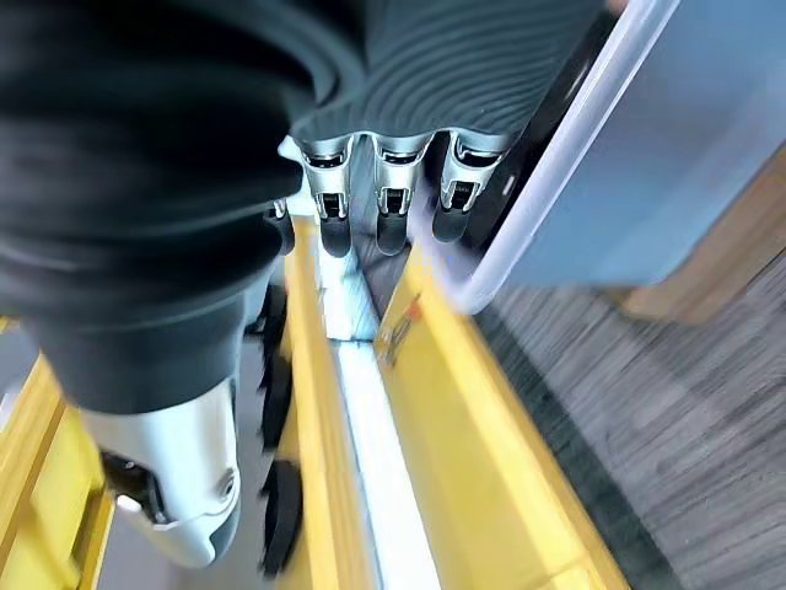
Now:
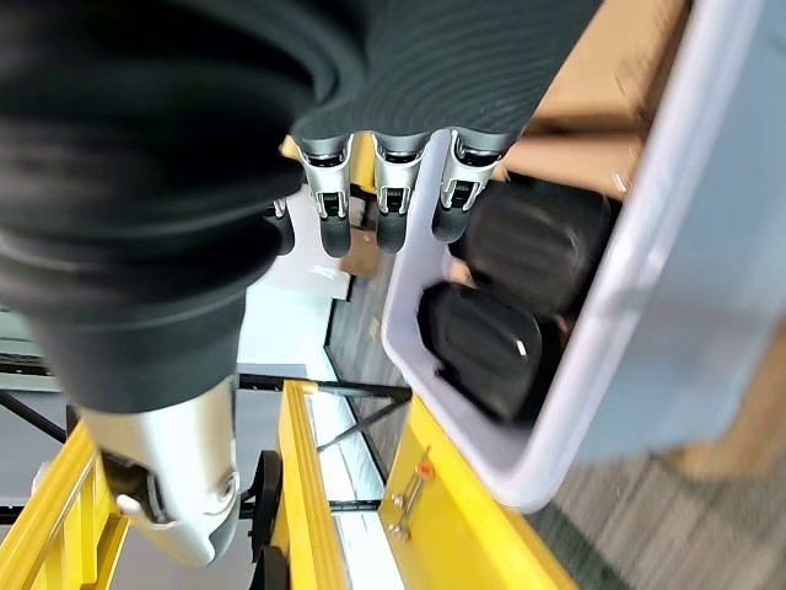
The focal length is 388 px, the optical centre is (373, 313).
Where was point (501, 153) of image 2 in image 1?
on the gripper
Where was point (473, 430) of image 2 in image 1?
[446, 267]
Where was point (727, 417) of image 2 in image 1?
[673, 269]
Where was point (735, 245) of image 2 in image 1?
[714, 98]
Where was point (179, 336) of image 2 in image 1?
on the gripper
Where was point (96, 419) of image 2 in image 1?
on the gripper
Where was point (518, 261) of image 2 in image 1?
hidden
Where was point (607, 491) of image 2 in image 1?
[565, 334]
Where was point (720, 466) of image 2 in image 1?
[657, 311]
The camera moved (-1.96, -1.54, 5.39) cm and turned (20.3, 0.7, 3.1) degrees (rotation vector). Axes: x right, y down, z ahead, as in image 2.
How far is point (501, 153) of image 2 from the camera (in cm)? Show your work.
In image 1: it moves with the camera, so can't triangulate
Depth: about 11.8 cm
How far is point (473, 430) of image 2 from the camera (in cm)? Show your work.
In image 1: (446, 267)
Lens distortion: small
Corrected for the turn = (446, 267) rotated by (-20.3, -0.7, -3.1) degrees = (444, 402)
Disparity in x = 444 - 473 = -29 px
Pixels from centre = 444 - 373 = 71 px
Depth = (focal length * move right - pixels from centre * move ahead) / disparity = (388 * (-1.96) - 71 * 5.39) / (-29) = (-760.48 - 382.69) / (-29) = -1143.17 / (-29) = 39.4 cm
